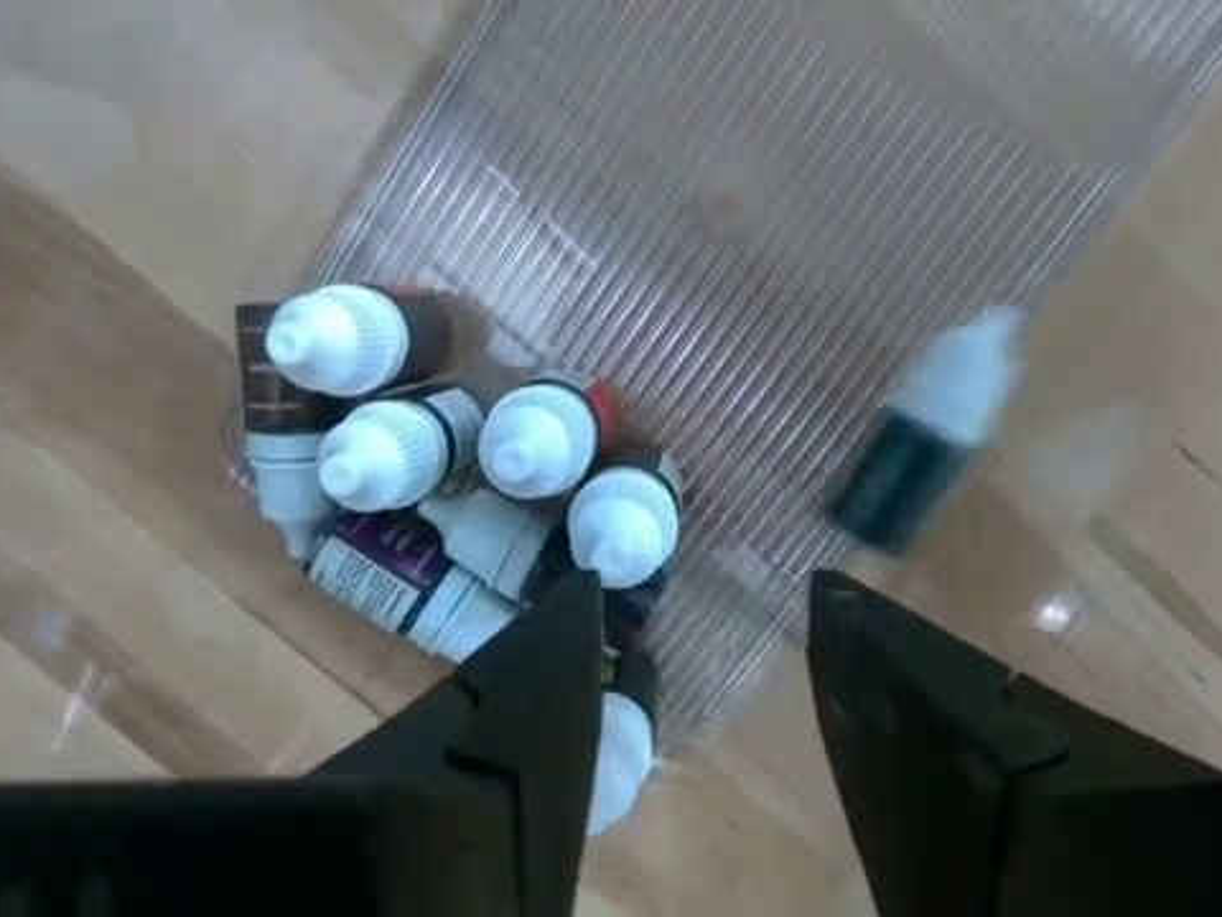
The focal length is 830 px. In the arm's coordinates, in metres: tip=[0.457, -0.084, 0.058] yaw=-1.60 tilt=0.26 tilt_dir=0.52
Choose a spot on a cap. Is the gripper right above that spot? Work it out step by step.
Cap: pixel (538, 441)
Where the gripper would land: (726, 512)
Gap right in the picture ≈ -0.027 m
Gap up in the picture ≈ 0.019 m
Picture right, in the arm's axes = (cos(yaw), sin(yaw)) = (cos(-1.60), sin(-1.60)) = (-0.029, -1.000)
Picture up, in the arm's axes = (-sin(yaw), cos(yaw)) = (1.000, -0.029)
Move = gap right * picture right + gap up * picture up = -0.027 * (-0.029, -1.000) + 0.019 * (1.000, -0.029) = (0.020, 0.026) m
Goal = tip + move = (0.457, -0.084) + (0.020, 0.026) = (0.477, -0.058) m
Length of the move = sqrt(0.020^2 + 0.026^2) = 0.033 m
Lined up (within 0.02 m)? 0.033 >= 0.02, so no
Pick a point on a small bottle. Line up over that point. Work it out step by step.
Small bottle: pixel (357, 340)
Where the gripper would land: (726, 512)
Gap right in the picture ≈ -0.056 m
Gap up in the picture ≈ 0.034 m
Picture right, in the arm's axes = (cos(yaw), sin(yaw)) = (cos(-1.60), sin(-1.60)) = (-0.029, -1.000)
Picture up, in the arm's axes = (-sin(yaw), cos(yaw)) = (1.000, -0.029)
Move = gap right * picture right + gap up * picture up = -0.056 * (-0.029, -1.000) + 0.034 * (1.000, -0.029) = (0.036, 0.055) m
Goal = tip + move = (0.457, -0.084) + (0.036, 0.055) = (0.493, -0.029) m
Length of the move = sqrt(0.036^2 + 0.055^2) = 0.066 m
Already lined up (within 0.02 m)? 0.066 >= 0.02, so no
